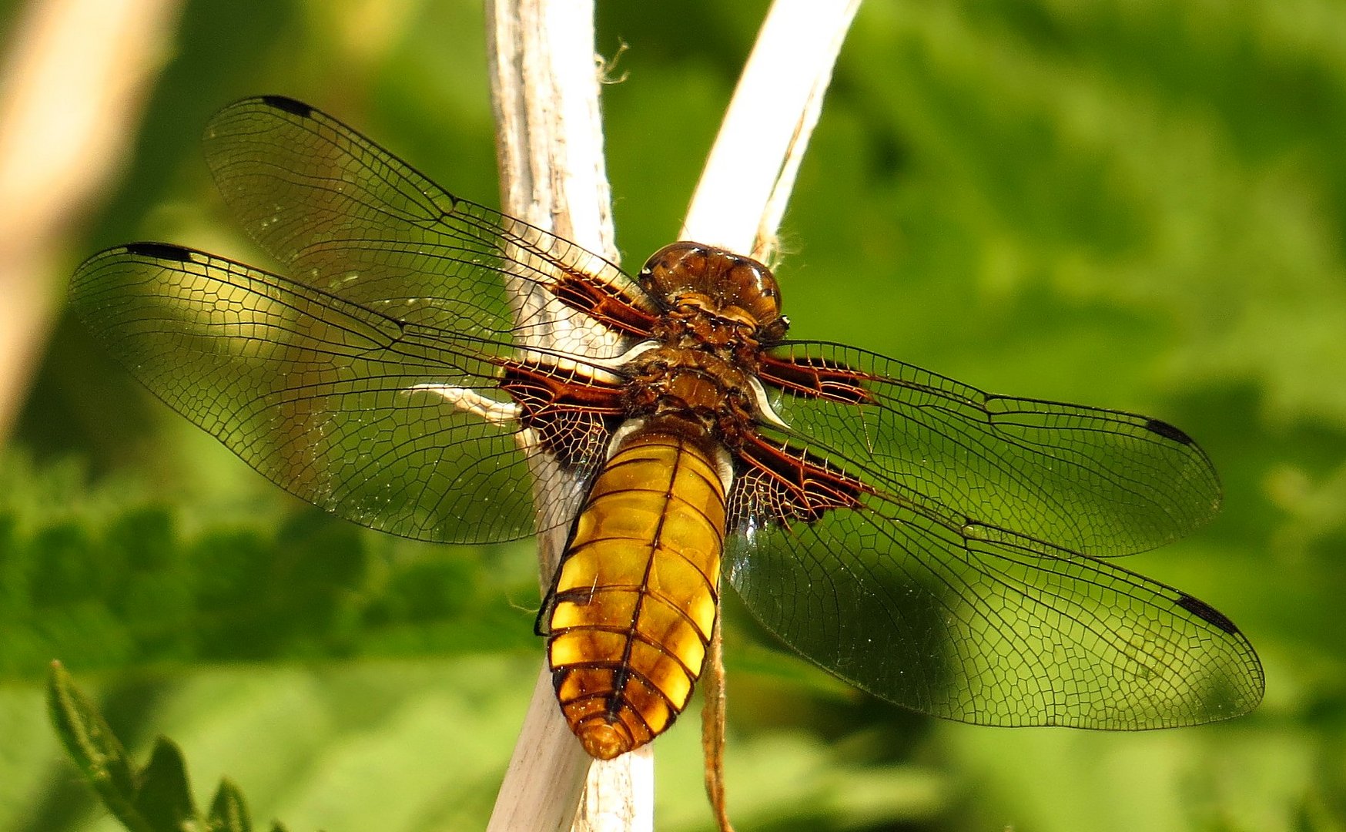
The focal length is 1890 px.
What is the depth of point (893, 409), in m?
0.12
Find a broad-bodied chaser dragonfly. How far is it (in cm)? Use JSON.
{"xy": [669, 453], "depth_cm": 10.6}
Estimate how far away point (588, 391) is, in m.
0.11
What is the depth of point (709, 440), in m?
0.11
